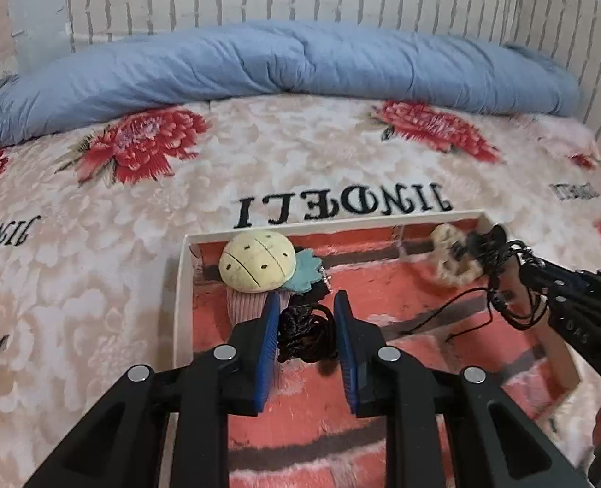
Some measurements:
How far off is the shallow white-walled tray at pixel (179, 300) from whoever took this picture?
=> 0.19 metres
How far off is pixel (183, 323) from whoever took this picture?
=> 0.19 metres
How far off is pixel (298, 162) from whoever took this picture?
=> 0.38 metres
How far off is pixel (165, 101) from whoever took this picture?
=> 0.49 metres
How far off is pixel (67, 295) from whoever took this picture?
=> 0.21 metres
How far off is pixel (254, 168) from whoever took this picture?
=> 0.36 metres
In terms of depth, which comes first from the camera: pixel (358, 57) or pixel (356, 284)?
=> pixel (356, 284)
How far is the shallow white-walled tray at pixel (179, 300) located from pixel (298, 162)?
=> 0.25 metres
